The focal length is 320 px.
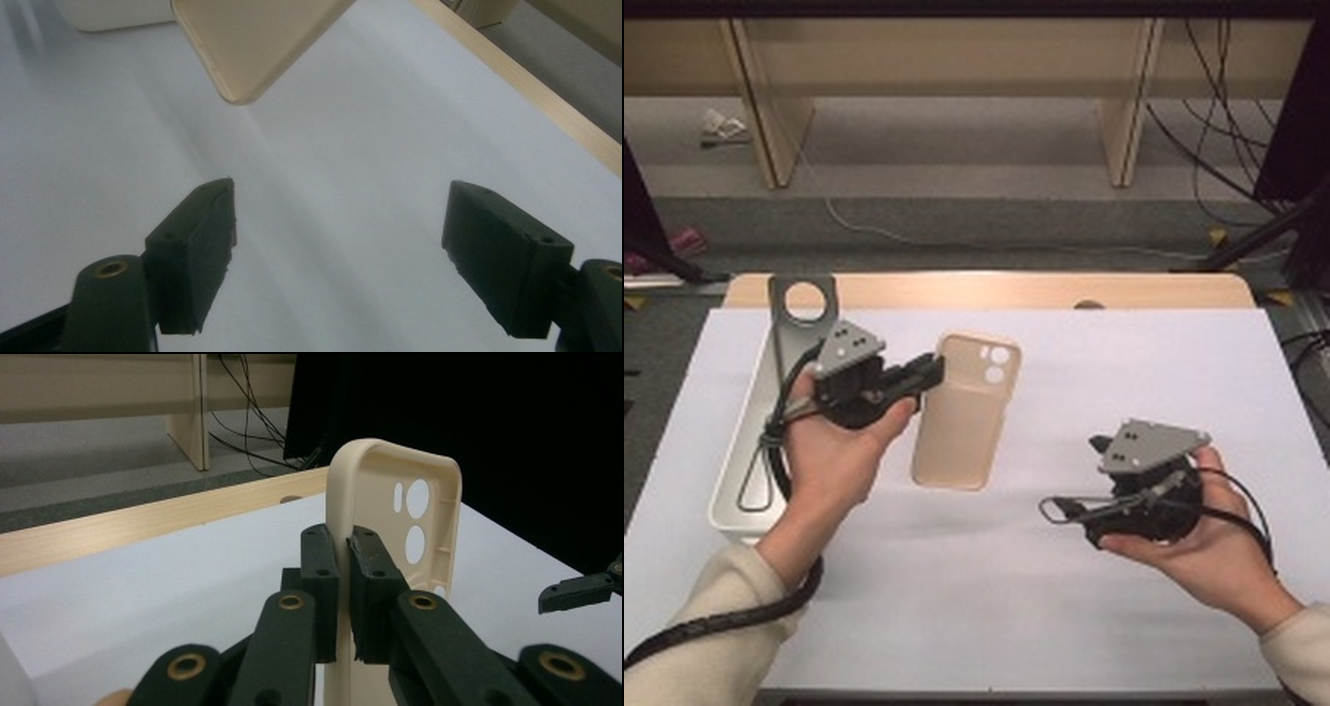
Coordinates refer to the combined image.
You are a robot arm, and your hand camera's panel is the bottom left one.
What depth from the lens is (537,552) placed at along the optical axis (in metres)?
0.452

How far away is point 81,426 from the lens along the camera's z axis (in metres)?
1.957

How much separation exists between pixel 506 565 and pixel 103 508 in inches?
60.30

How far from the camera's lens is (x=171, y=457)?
5.983ft

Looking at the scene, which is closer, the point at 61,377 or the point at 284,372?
the point at 61,377

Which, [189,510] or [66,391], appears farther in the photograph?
[66,391]

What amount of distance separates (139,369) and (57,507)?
0.684 m

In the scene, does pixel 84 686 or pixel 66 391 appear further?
pixel 66 391

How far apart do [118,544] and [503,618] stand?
443 mm

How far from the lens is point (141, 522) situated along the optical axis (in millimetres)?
405

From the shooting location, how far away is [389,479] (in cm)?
17.8

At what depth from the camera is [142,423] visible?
2115mm

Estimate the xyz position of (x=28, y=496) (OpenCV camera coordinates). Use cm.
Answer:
(-123.5, -14.6, 138.2)

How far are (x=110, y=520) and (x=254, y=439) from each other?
1849 millimetres

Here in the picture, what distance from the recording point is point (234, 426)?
2.264 metres

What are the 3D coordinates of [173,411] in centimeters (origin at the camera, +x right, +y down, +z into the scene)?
(-64.9, -56.1, 150.0)

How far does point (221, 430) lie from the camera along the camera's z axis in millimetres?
2178
